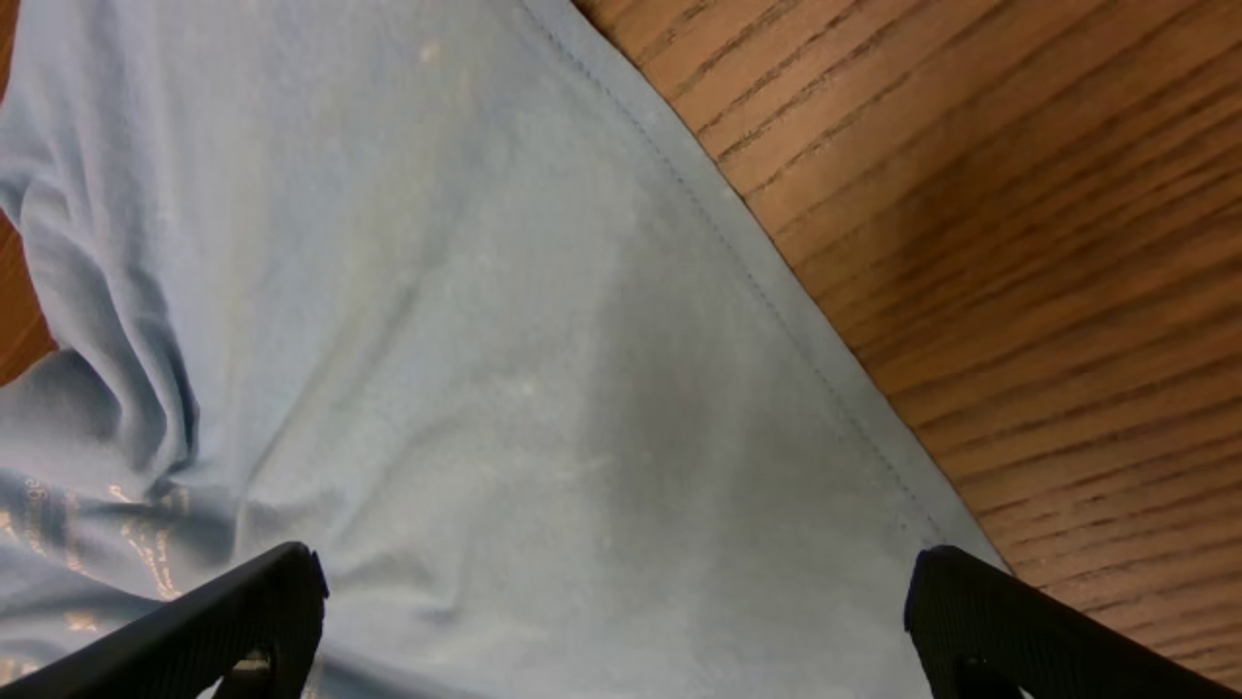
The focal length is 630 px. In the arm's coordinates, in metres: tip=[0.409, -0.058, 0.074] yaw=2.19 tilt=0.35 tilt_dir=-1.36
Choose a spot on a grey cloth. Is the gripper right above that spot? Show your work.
Grey cloth: at (455, 352)
Spot straight below the gripper: (714, 394)
Error right in the picture ≈ -0.080 m
Error up in the picture ≈ 0.003 m
Picture right, in the arm's axes = (cos(yaw), sin(yaw)) = (cos(2.19), sin(2.19)) = (-0.580, 0.814)
Picture up, in the arm's axes = (-sin(yaw), cos(yaw)) = (-0.814, -0.580)
Move = error right × picture right + error up × picture up = -0.080 × (-0.580, 0.814) + 0.003 × (-0.814, -0.580) = (0.044, -0.067) m
New position = tip + move = (0.409, -0.058) + (0.044, -0.067) = (0.453, -0.125) m
Length of the move = √(0.044² + (-0.067)²) = 0.080 m
Lined up (within 0.02 m)? 0.080 ≥ 0.02, so no
